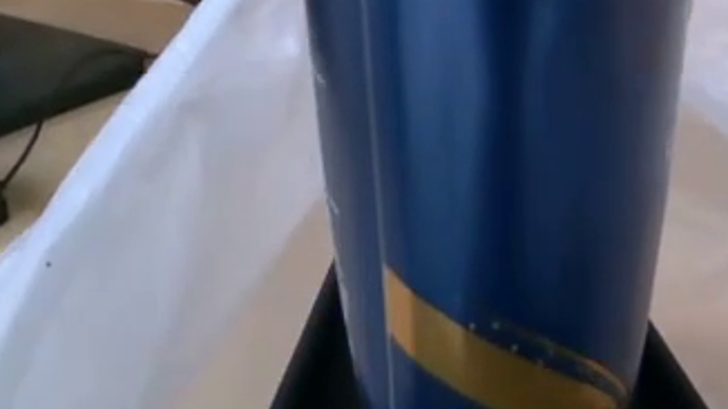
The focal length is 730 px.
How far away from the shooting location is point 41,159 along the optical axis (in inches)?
14.50

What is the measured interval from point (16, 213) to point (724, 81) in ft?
0.949

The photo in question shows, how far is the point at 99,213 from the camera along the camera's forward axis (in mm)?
107

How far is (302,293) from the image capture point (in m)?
0.255

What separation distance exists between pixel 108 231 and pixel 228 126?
2.7cm

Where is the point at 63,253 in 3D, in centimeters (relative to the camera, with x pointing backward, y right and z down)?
(-10.3, -4.1, 0.7)

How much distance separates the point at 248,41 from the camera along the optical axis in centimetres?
12.4

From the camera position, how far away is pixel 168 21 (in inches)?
20.49

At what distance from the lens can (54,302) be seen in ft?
0.335

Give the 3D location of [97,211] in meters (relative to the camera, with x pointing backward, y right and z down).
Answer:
(-0.107, -0.038, 0.001)

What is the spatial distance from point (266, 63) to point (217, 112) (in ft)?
0.042

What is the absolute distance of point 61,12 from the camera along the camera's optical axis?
55.3cm

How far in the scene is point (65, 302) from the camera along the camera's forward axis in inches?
4.07

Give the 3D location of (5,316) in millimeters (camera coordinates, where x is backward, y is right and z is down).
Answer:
(-97, -46, 15)

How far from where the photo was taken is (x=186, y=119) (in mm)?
117
